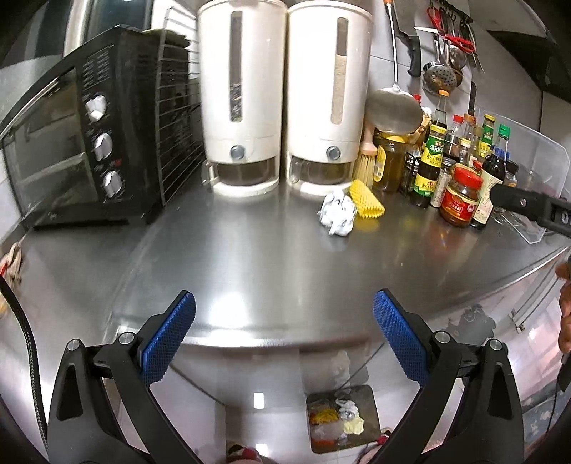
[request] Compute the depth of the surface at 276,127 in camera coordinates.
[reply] about 386 mm
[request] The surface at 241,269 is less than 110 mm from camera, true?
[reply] no
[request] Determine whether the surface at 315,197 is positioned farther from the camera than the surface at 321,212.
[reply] yes
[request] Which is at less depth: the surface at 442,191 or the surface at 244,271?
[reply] the surface at 244,271
